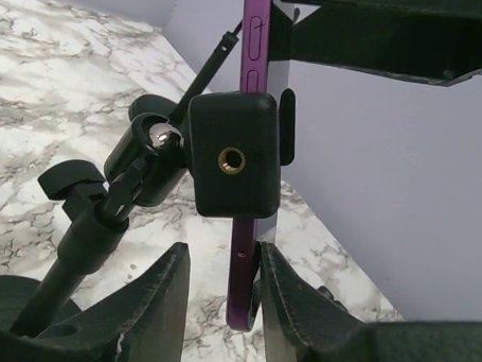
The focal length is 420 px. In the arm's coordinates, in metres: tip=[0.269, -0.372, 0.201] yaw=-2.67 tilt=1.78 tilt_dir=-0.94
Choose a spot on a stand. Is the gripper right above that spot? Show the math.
Stand: pixel (232, 157)
Going straight down, the gripper lands at: (224, 252)
Error right in the image ≈ -0.022 m
Error up in the image ≈ -0.007 m (measured in the arm's xy plane; from this camera angle, the point appears above the landing spot)
Image right, in the arm's axes = (cos(yaw), sin(yaw)) = (cos(-2.67), sin(-2.67)) = (-0.891, -0.454)
Image up, in the arm's axes = (-sin(yaw), cos(yaw)) = (0.454, -0.891)
Move = error right × image right + error up × image up = -0.022 × (-0.891, -0.454) + (-0.007) × (0.454, -0.891) = (0.016, 0.016) m
Target = tip + move = (0.269, -0.372) + (0.016, 0.016) = (0.285, -0.356) m
Length of the move = √(0.016² + 0.016²) = 0.023 m
Lined up (within 0.02 m)? 0.023 ≥ 0.02, so no
